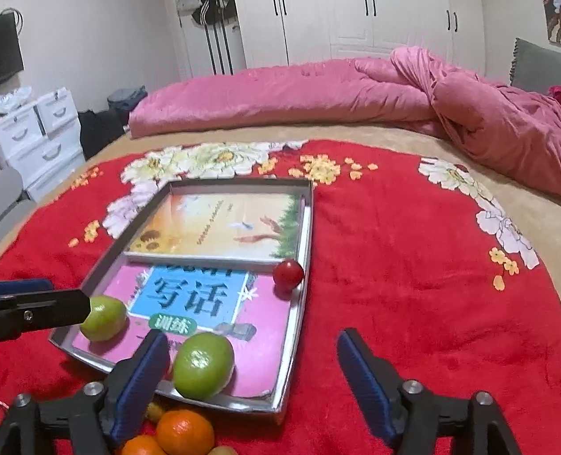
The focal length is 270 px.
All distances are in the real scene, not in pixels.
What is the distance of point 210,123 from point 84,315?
0.69 meters

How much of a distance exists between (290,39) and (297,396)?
273.7 centimetres

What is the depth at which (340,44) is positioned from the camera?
6.822ft

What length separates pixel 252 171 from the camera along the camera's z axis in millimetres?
455

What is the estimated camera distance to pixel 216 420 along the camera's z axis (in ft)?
0.53

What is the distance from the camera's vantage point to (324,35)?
6.719 feet

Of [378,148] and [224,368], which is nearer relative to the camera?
[224,368]

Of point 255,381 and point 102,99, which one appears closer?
point 255,381

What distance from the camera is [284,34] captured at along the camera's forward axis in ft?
6.88

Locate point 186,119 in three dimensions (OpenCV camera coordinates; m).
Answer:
(-0.264, -0.325, 0.719)

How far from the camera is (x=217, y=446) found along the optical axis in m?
0.14

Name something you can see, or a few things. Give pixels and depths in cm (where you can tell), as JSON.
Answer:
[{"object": "shallow metal tray", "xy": [295, 327]}, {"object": "pink quilt", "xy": [347, 92], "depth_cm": 65.8}]

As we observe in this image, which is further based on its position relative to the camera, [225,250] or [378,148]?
[378,148]

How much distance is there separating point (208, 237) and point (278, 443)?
235 millimetres

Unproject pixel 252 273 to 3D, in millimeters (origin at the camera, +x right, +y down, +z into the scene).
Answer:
(-29, 48, 277)

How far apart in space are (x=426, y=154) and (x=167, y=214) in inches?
20.50

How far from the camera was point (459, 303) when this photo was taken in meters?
0.22

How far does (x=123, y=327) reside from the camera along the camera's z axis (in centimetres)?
22.3
